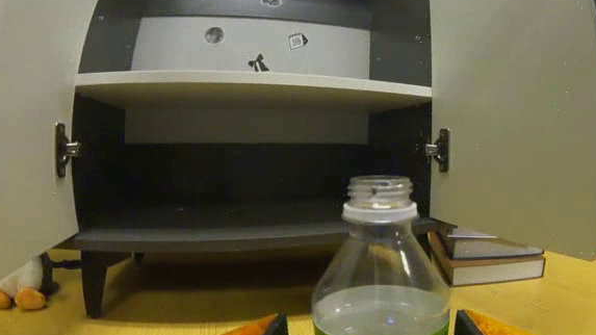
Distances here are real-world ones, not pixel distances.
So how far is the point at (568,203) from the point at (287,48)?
Just about 57.7 centimeters.

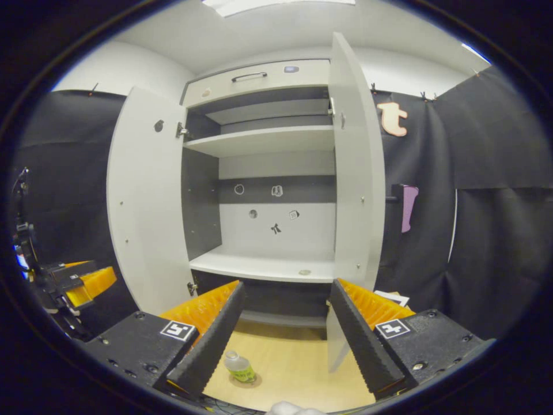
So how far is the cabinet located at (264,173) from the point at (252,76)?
Just about 43.0 centimeters.

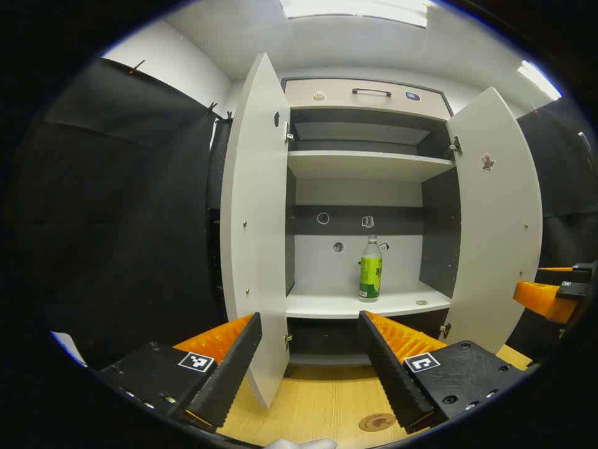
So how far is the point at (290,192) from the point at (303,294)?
Just about 36.5 centimeters.

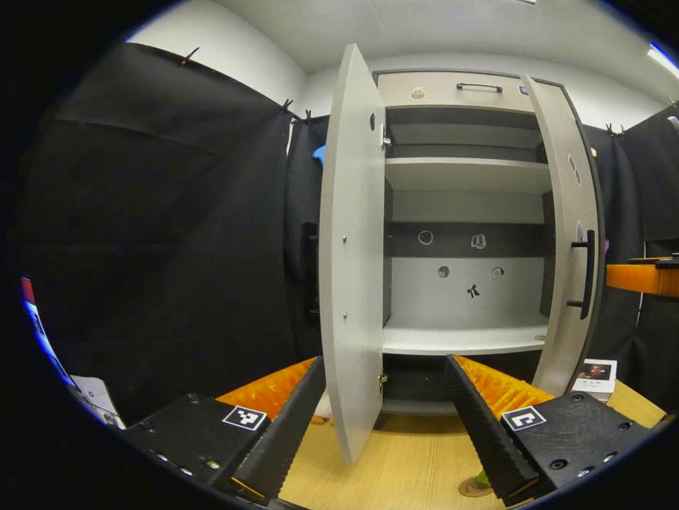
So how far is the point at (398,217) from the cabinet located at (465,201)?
Just about 20.8 centimeters.

